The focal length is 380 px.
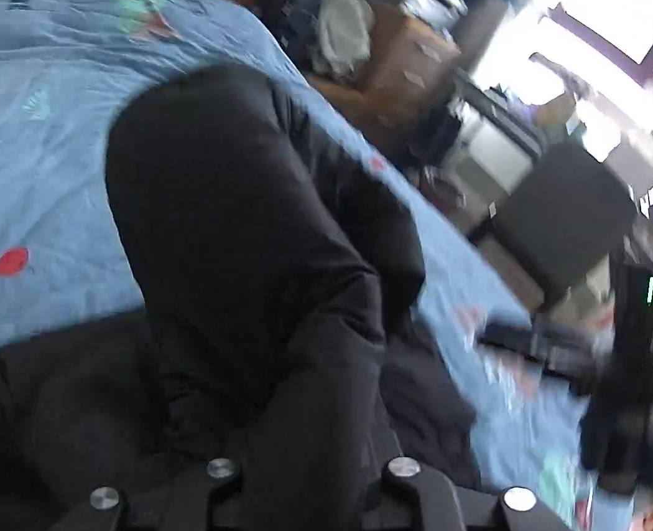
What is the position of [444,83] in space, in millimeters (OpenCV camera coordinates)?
(624, -964, 1798)

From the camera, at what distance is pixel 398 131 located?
1.899m

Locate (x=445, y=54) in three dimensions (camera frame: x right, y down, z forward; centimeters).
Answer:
(59.1, -105.2, 163.3)

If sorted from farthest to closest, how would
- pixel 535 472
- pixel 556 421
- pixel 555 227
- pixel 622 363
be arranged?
pixel 555 227 > pixel 556 421 > pixel 535 472 > pixel 622 363

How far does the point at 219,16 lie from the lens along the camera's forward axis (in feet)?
3.191

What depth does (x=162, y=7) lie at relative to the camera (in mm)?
833

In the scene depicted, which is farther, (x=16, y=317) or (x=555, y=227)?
(x=555, y=227)

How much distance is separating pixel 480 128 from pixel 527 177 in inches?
33.46

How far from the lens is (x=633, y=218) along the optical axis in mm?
927

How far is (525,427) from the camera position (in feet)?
1.558

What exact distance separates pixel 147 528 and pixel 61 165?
514 mm

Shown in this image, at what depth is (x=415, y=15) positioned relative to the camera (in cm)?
146.8

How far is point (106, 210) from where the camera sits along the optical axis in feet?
1.325

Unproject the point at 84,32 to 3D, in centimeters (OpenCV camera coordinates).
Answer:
(-57.7, -58.5, 66.9)

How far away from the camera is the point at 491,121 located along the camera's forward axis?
1438 mm

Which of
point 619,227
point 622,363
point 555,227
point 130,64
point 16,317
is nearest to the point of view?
point 622,363

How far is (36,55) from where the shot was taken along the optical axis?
55.9cm

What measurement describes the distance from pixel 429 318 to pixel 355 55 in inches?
52.19

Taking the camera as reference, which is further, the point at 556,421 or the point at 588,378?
the point at 556,421

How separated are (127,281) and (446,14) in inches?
76.43

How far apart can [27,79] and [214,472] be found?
2.604ft

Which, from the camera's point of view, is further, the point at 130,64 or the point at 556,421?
the point at 130,64

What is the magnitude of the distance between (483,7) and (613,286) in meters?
2.066
